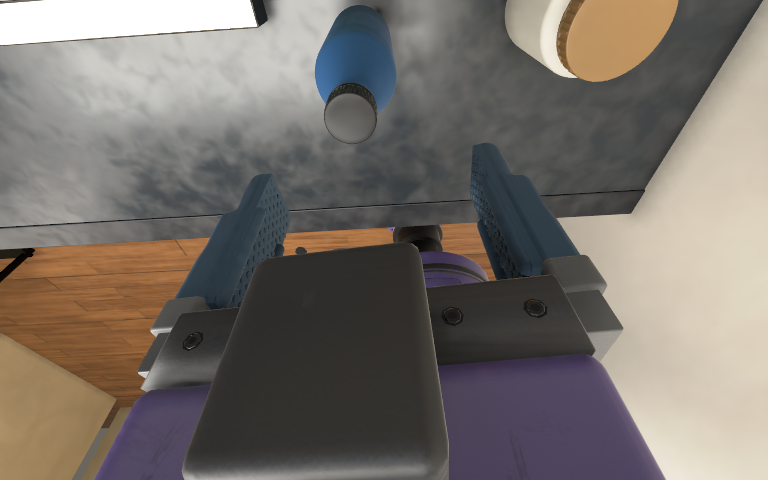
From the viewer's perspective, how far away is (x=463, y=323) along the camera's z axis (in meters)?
0.067

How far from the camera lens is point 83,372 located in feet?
9.721

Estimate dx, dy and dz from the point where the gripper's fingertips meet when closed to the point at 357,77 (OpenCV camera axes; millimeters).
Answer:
(-13, -83, 57)

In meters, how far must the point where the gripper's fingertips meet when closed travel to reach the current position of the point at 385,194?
0.352

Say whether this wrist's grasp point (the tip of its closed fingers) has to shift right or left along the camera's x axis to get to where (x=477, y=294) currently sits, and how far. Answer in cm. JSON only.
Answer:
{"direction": "right", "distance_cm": 2.6}

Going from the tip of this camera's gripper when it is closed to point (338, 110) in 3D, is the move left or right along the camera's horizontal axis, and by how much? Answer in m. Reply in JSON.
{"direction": "left", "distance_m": 0.023}

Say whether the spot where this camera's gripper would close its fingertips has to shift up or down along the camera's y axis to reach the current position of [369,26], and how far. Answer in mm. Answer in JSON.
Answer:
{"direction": "up", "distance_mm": 147}

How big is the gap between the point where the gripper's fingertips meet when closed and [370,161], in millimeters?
320

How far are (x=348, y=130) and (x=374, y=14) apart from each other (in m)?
0.187

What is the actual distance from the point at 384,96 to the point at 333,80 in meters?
0.042

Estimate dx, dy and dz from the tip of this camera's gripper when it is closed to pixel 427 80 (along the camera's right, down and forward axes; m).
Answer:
(0.059, -0.170, 0.232)

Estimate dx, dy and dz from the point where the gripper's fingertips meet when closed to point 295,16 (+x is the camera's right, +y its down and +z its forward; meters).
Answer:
(-0.092, -0.215, 0.184)

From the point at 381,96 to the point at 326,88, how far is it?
41mm

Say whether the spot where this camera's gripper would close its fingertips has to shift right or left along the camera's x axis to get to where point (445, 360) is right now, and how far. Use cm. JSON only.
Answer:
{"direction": "right", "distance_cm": 1.7}

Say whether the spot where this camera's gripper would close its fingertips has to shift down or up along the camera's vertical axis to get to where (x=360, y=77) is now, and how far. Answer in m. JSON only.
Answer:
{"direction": "up", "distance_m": 0.083}

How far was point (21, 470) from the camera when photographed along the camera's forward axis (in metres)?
2.531

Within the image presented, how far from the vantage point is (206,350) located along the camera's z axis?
0.234 ft

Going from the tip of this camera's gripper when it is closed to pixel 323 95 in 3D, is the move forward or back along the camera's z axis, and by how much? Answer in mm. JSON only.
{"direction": "forward", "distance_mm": 89}

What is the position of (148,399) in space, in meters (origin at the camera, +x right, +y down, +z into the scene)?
(-0.049, 0.033, 0.064)

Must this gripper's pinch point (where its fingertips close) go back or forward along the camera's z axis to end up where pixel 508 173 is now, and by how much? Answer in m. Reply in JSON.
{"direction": "back", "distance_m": 0.035}
